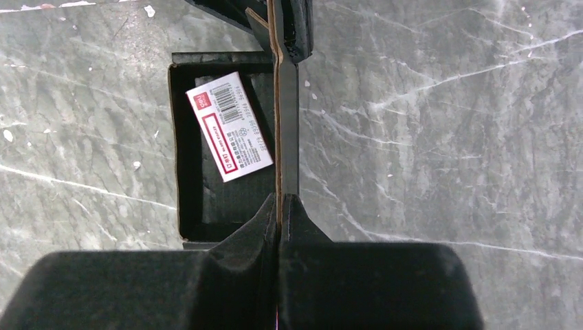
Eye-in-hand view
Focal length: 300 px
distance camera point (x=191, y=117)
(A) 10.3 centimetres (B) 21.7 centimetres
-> (B) 21.7 centimetres
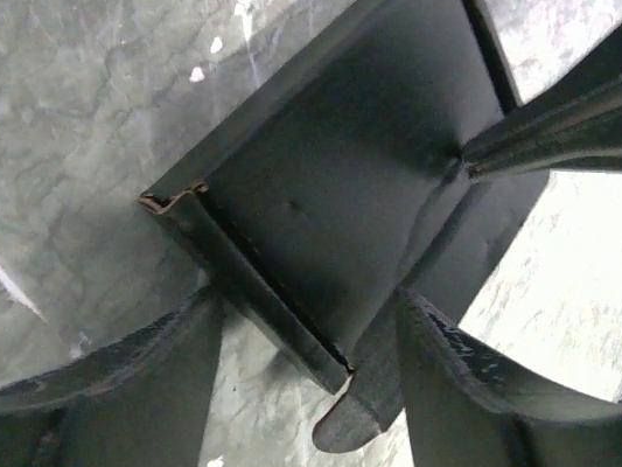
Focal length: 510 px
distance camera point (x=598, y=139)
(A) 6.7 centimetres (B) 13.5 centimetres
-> (B) 13.5 centimetres
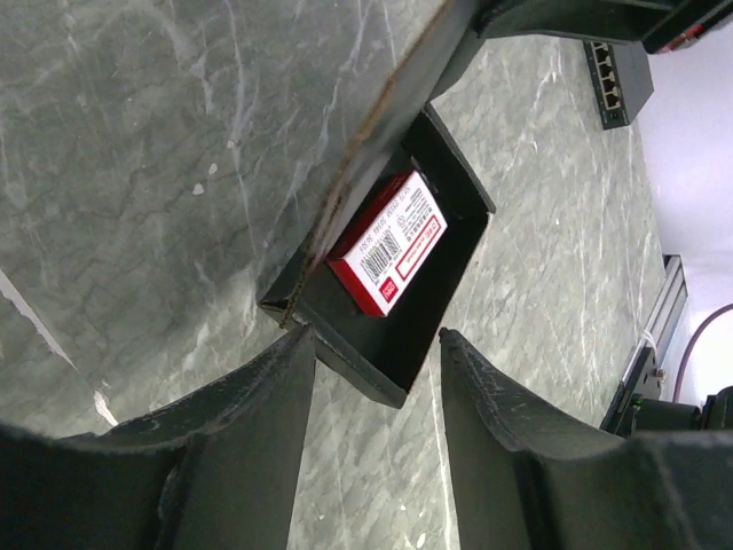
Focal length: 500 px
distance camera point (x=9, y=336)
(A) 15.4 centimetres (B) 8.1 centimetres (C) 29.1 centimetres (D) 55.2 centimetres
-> (A) 15.4 centimetres
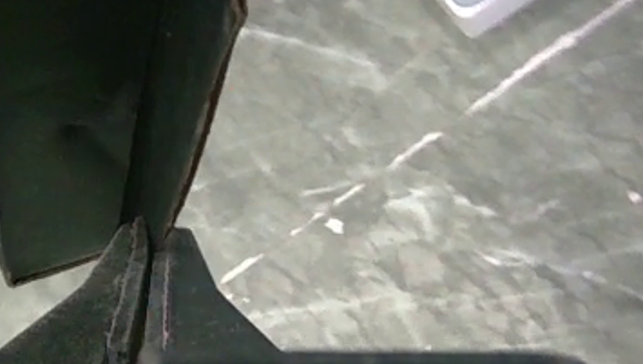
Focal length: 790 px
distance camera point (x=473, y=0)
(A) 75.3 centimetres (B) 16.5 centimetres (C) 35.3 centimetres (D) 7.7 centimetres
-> (C) 35.3 centimetres
